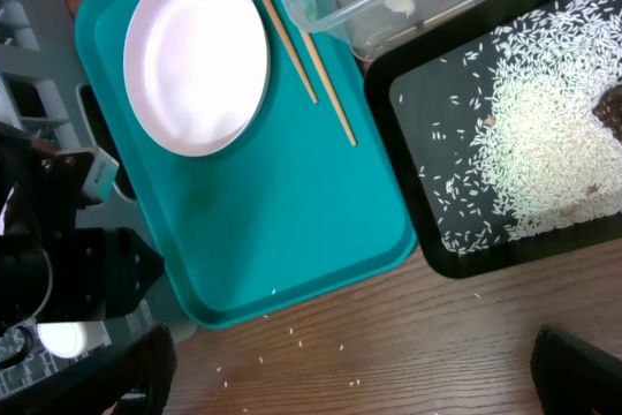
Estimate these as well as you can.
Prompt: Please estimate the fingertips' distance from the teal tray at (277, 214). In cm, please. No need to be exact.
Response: roughly 30 centimetres

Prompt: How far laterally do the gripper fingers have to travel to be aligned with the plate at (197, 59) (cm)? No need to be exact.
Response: left: 17 centimetres

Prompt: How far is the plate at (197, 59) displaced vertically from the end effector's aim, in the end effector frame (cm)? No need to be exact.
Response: up: 5 centimetres

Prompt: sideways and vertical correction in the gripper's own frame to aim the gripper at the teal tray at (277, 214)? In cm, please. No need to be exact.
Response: left: 8 centimetres, then down: 10 centimetres

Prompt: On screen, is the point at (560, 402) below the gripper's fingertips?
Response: yes

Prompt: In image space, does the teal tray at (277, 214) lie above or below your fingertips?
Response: above

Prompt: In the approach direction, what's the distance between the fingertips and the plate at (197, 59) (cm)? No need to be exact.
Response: roughly 35 centimetres

